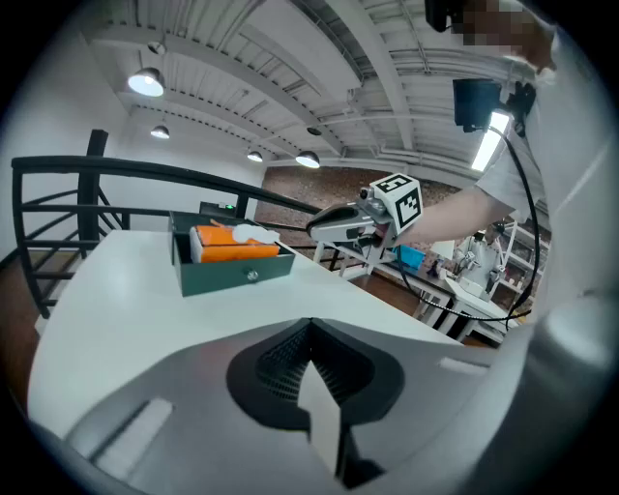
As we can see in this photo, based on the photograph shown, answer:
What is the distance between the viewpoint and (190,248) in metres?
0.252

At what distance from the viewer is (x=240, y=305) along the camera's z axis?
20.9 centimetres

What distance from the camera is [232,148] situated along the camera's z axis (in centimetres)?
420.1

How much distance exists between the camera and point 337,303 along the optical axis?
0.307 meters

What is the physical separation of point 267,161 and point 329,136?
10.347 feet

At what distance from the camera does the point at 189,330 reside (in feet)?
0.434

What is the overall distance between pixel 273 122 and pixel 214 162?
8.445 feet

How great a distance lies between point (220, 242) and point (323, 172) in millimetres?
4250

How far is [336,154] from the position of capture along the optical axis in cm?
360.8

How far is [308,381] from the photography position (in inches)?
5.06

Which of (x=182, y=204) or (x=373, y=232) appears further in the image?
(x=182, y=204)

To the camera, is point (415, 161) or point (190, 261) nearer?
point (190, 261)

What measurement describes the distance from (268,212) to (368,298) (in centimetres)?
545.3

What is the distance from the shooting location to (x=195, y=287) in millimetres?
186

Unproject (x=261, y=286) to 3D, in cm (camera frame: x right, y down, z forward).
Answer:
(-9.6, 8.0, 27.9)

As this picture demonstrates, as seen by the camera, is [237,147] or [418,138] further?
[237,147]

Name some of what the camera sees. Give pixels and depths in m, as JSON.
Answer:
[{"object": "box", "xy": [232, 273], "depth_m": 0.231}]

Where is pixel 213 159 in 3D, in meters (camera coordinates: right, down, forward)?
(-3.245, -2.956, 3.945)
